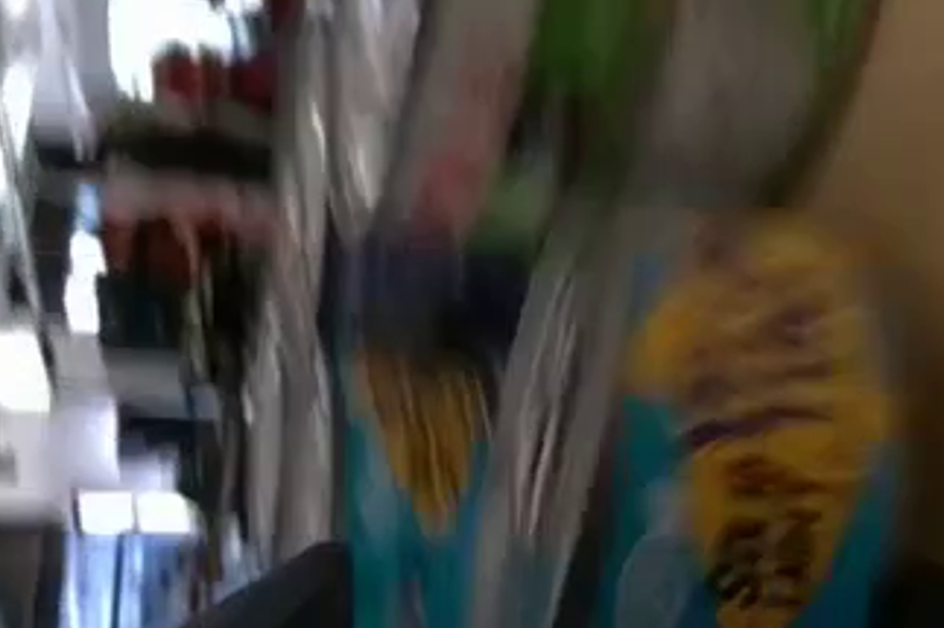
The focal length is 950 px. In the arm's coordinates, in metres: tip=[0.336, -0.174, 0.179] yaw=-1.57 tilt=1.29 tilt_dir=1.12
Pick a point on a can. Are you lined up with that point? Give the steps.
Can: at (743, 553)
Where the gripper would land, going straight down: (604, 573)
Gap right in the image ≈ 0.019 m
Gap up in the image ≈ 0.004 m
Image right, in the arm's axes = (cos(yaw), sin(yaw)) = (cos(-1.57), sin(-1.57)) = (0.001, -1.000)
Image up, in the arm's axes = (-sin(yaw), cos(yaw)) = (1.000, 0.001)
Move = gap right × image right + gap up × image up = 0.019 × (0.001, -1.000) + 0.004 × (1.000, 0.001) = (0.004, -0.019) m
New position = tip + move = (0.336, -0.174) + (0.004, -0.019) = (0.340, -0.193) m
Distance to move = √(0.004² + (-0.019)²) = 0.019 m
Lined up (within 0.02 m)? 0.019 < 0.02, so yes
